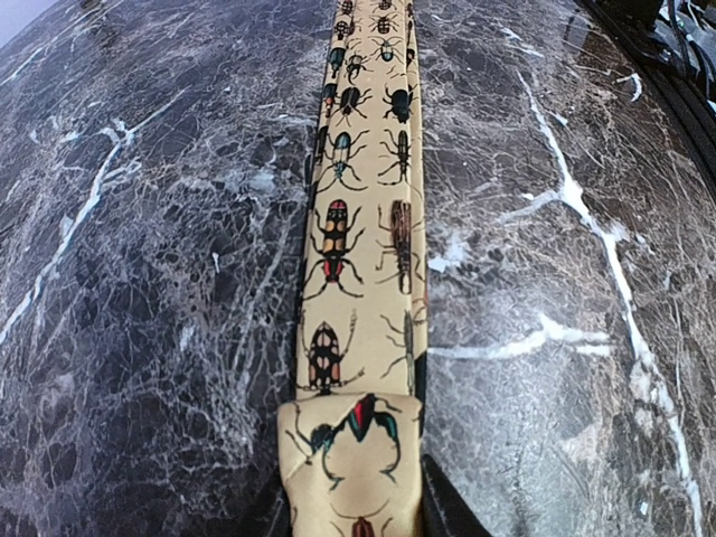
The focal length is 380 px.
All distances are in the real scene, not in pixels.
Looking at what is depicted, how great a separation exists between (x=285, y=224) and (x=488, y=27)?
22.2 centimetres

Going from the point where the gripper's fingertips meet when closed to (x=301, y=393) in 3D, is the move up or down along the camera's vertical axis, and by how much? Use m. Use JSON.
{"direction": "up", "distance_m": 0.020}

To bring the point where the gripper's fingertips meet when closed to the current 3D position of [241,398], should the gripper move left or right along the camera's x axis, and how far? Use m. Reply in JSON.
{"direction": "left", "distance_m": 0.035}

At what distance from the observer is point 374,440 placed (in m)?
0.081

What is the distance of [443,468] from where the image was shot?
3.82 inches

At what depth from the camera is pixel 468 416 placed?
104 mm

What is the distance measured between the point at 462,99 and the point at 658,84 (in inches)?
7.81

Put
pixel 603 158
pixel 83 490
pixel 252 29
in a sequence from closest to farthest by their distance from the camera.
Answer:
pixel 83 490 → pixel 603 158 → pixel 252 29

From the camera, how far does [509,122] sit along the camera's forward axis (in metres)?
0.170

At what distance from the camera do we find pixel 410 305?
0.112m

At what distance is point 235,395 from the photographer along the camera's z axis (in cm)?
10.8

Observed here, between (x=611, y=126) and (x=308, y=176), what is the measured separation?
6.86 inches

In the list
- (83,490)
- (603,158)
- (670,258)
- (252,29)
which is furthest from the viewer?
(252,29)

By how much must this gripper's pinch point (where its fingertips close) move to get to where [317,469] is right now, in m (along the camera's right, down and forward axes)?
(-0.009, -0.009, -0.014)

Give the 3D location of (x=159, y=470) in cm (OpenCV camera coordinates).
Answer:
(-5.7, 6.0, 9.6)

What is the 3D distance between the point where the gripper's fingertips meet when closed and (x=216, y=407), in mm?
46

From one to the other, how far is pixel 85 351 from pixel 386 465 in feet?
0.361

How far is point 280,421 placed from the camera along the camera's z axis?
0.291 ft

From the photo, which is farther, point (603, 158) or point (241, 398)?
point (603, 158)

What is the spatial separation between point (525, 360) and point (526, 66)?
0.619 ft

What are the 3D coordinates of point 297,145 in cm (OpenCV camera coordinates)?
(-2.2, -5.4, 16.0)

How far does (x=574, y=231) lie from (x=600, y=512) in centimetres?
10.6

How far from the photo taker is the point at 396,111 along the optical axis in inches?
6.09

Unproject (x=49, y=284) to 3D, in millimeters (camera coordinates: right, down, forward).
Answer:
(-125, 6, 127)

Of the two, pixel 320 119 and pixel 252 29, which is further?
pixel 252 29

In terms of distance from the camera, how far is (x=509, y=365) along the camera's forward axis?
11.2 cm
